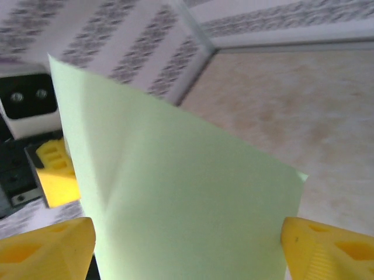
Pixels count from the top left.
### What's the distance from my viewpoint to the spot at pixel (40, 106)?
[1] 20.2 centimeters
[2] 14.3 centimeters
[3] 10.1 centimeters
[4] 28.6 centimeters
[1]

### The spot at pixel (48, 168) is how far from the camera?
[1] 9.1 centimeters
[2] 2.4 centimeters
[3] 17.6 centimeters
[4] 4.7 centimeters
[3]

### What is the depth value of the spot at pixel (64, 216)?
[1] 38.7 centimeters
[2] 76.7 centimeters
[2]

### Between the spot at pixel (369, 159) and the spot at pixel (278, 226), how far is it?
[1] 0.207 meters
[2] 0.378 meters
[2]

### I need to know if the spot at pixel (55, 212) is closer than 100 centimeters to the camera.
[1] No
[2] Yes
[2]

